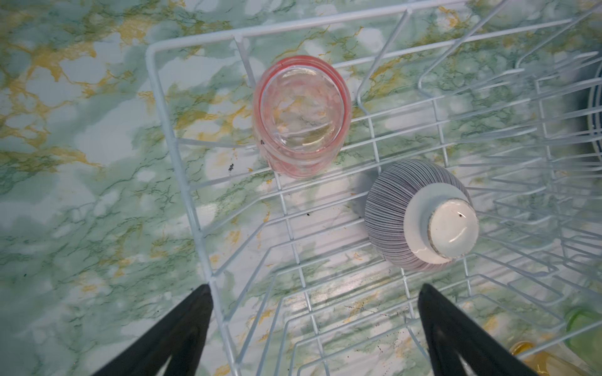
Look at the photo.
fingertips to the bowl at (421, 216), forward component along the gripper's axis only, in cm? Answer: 8.9 cm
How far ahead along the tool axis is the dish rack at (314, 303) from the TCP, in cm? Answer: 9.9 cm
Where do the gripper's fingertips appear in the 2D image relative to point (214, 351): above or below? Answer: above
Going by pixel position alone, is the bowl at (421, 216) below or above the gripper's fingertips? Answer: above
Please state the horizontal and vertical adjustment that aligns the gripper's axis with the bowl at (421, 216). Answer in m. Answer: 0.096 m right, 0.027 m down
